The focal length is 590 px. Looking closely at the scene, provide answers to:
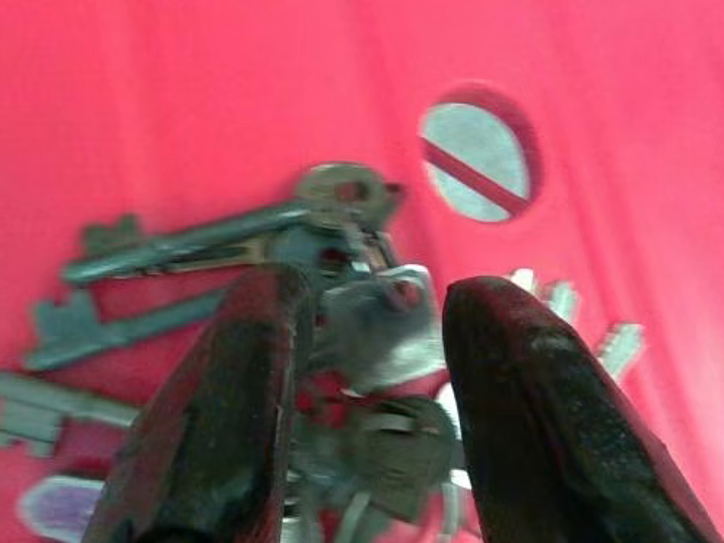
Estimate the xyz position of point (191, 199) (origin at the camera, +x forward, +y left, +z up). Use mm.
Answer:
(126, 37, 16)

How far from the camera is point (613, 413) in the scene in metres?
0.062

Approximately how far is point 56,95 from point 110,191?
0.025 m

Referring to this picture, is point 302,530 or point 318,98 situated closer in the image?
point 302,530

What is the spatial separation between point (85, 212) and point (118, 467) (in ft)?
0.254

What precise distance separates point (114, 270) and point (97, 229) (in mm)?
11

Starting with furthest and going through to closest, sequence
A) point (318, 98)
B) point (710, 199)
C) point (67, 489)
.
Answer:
point (710, 199), point (318, 98), point (67, 489)

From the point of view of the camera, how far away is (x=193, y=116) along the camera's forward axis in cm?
12.9

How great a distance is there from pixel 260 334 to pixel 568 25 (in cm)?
13.1

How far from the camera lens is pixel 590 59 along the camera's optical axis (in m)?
0.156

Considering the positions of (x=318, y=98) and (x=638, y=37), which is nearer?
(x=318, y=98)

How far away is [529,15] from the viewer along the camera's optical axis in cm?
15.4

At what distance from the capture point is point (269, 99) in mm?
134

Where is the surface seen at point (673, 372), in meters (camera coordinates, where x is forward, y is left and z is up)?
(0.146, -0.076, -0.025)

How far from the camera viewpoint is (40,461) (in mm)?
111

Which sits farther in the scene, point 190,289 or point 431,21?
point 431,21

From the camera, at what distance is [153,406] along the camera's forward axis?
0.064 m

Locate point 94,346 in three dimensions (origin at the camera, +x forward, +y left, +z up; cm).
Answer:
(11.3, 5.3, -1.5)

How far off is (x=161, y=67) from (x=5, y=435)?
0.084 metres

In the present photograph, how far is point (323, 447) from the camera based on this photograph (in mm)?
112

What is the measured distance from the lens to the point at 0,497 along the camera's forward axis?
11.0cm

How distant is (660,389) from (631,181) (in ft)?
0.171

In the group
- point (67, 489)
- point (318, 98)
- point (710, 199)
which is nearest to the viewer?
point (67, 489)
